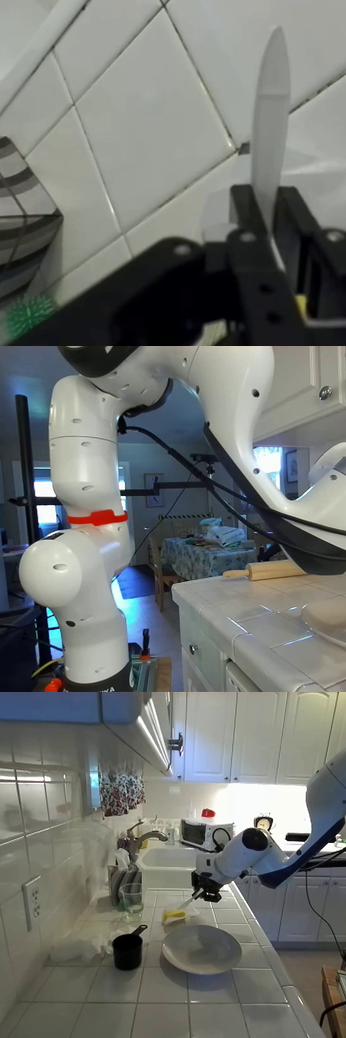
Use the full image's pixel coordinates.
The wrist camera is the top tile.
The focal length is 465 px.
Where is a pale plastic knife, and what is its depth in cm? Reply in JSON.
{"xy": [272, 104], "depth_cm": 16.3}
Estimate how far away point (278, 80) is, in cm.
16.0
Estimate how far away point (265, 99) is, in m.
0.162
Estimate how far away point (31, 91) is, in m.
0.409
